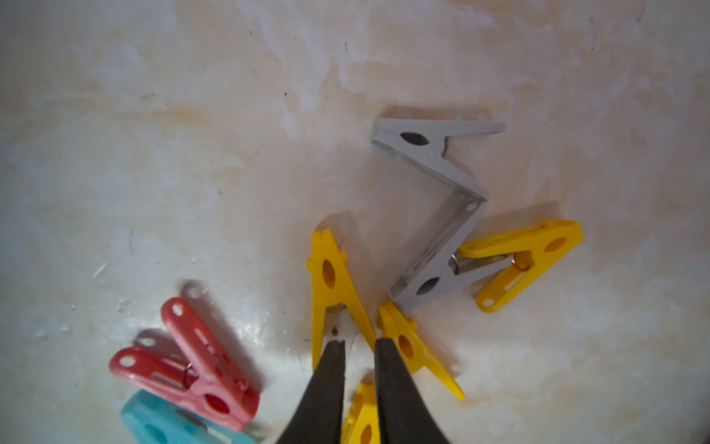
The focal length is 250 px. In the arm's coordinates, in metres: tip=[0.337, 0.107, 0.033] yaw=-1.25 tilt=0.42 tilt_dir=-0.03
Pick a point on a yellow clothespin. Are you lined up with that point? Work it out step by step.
Yellow clothespin: pixel (361, 411)
Going straight down, the gripper lands at: (361, 342)
Gap right in the image ~ 0.000 m
Gap up in the image ~ -0.028 m
Image right, in the arm's axes = (cos(yaw), sin(yaw)) = (cos(-1.25), sin(-1.25)) = (0.315, -0.949)
Image up, in the arm's axes = (-sin(yaw), cos(yaw)) = (0.949, 0.315)
Move = gap right * image right + gap up * image up = 0.000 * (0.315, -0.949) + (-0.028) * (0.949, 0.315) = (-0.027, -0.009) m
New position = tip + move = (0.337, 0.107) + (-0.027, -0.009) = (0.310, 0.098) m
Distance to move = sqrt((-0.027)**2 + (-0.009)**2) = 0.028 m
Lined up (within 0.02 m)? 0.028 >= 0.02, so no
